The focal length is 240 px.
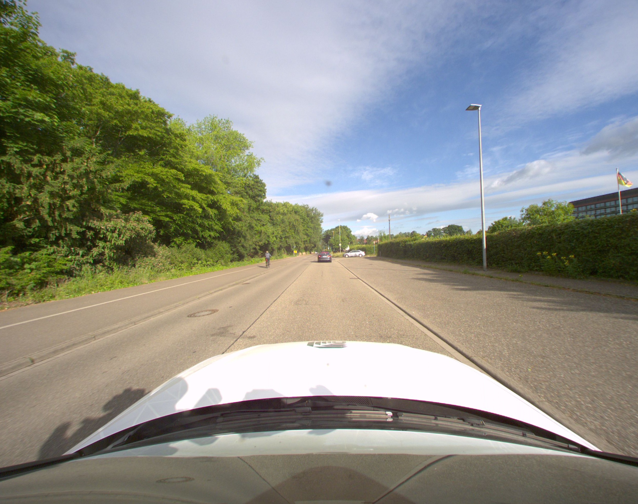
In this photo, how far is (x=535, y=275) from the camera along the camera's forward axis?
982cm

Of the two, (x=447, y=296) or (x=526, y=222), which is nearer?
(x=447, y=296)

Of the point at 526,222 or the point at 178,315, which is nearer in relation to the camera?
the point at 178,315

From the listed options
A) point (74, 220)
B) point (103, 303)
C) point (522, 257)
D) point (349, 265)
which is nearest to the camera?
point (103, 303)

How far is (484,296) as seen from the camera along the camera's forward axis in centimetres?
710

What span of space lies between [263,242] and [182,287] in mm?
23935

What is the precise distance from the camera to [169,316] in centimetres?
661

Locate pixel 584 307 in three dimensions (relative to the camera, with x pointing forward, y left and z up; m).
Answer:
(5.29, -5.78, -1.26)

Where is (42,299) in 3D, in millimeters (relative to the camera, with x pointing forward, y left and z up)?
(7812, 9207, -1590)

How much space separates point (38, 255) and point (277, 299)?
8777mm

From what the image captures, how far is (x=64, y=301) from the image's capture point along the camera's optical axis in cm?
820

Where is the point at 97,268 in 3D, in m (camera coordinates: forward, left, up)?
(11.74, 11.10, -0.88)

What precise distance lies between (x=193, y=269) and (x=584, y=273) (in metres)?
21.2

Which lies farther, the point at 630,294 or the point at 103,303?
the point at 103,303

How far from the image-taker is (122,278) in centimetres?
1132

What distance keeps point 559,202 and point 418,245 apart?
11.4 m

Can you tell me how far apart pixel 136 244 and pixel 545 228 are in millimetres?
19529

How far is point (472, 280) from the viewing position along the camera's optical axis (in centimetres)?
999

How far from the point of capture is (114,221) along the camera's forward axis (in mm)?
10331

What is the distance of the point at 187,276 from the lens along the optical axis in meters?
15.9

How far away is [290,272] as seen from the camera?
19.4 metres

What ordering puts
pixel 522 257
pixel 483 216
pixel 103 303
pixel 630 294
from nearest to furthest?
1. pixel 630 294
2. pixel 103 303
3. pixel 522 257
4. pixel 483 216

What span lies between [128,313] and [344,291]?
6807 mm
